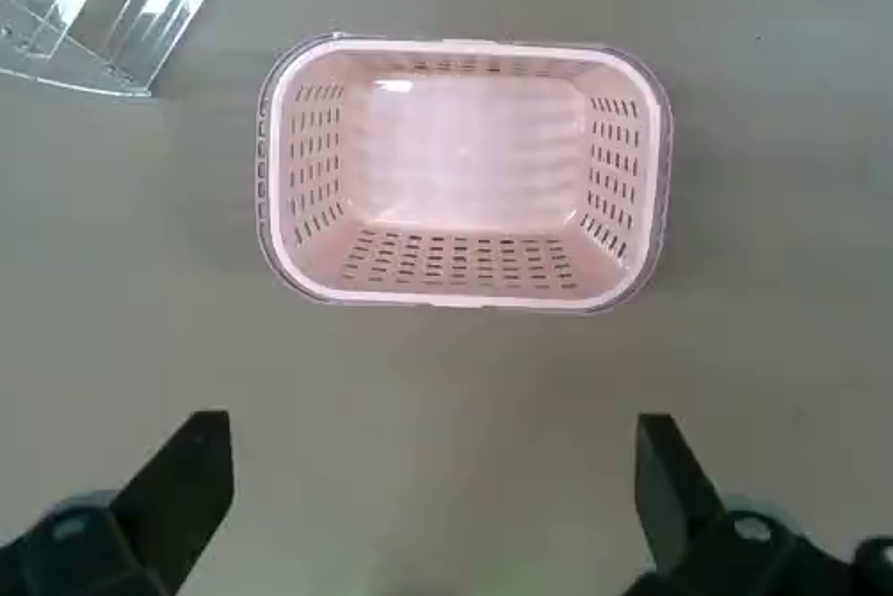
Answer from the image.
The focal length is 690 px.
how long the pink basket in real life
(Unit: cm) 29.7 centimetres.
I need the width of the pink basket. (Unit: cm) 19.8 centimetres.
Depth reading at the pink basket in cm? 67.4 centimetres.
